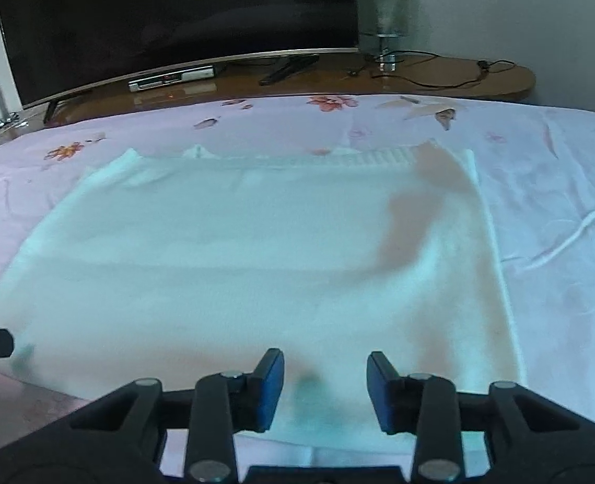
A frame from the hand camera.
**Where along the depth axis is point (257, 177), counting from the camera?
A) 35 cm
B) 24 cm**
A

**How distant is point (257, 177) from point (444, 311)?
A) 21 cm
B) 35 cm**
A

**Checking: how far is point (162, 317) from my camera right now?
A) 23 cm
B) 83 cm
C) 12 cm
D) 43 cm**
A

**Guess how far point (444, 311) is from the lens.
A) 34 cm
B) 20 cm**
B

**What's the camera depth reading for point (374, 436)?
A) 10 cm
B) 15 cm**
B

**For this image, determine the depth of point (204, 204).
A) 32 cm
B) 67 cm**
A

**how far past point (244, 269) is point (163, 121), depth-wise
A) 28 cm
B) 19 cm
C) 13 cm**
A

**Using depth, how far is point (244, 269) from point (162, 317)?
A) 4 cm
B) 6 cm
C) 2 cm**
B

